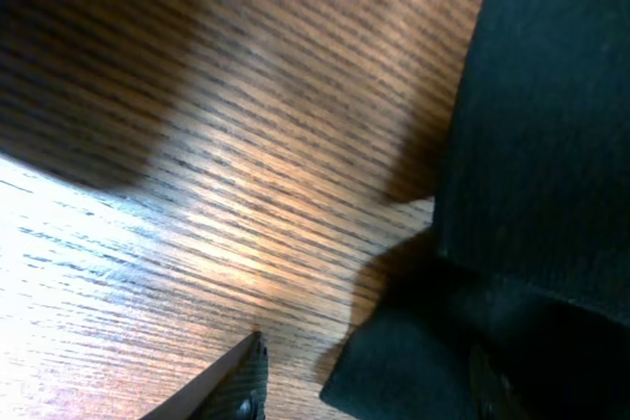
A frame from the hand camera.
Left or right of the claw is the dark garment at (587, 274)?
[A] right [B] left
A
